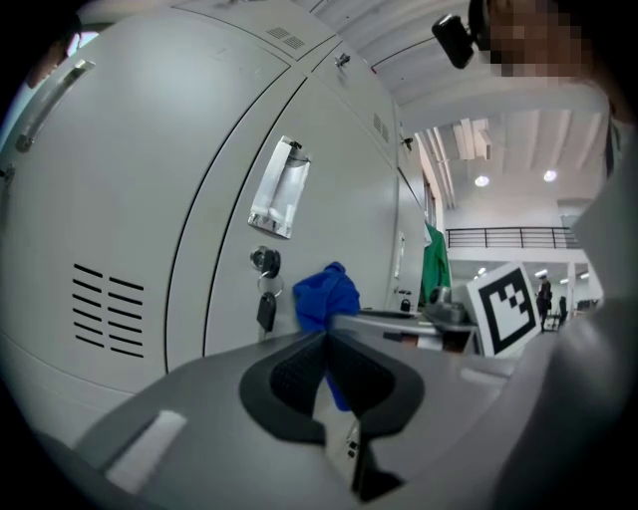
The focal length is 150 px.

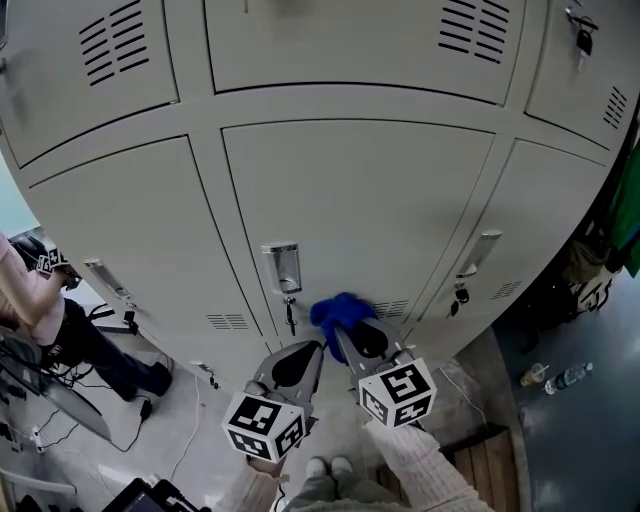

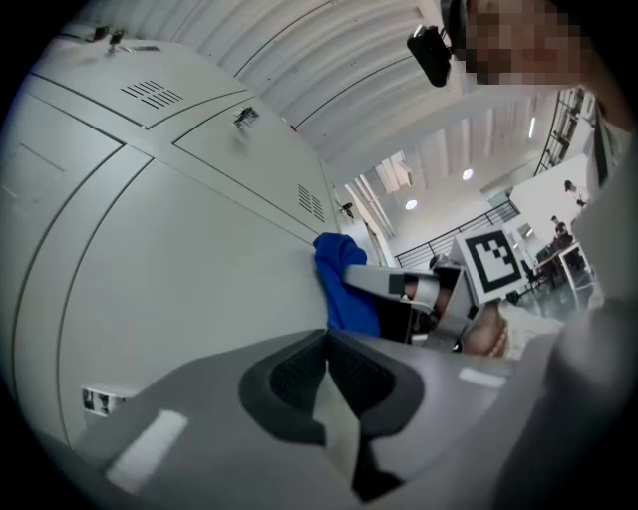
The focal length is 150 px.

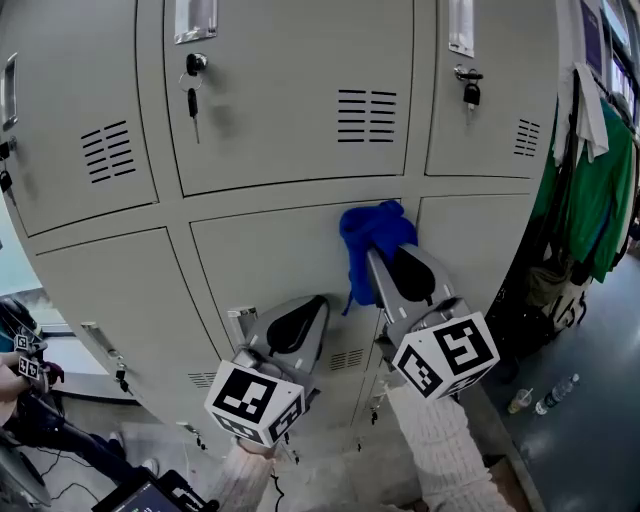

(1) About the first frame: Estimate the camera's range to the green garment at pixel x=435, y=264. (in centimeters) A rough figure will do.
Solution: Roughly 105 centimeters.
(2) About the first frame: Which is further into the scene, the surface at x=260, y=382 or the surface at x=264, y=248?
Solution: The surface at x=264, y=248.
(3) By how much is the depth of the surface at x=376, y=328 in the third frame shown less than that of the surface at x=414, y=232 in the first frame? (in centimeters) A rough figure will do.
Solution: 25 centimeters.
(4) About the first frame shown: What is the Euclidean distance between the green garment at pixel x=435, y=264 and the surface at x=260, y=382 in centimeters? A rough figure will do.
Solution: Roughly 139 centimeters.
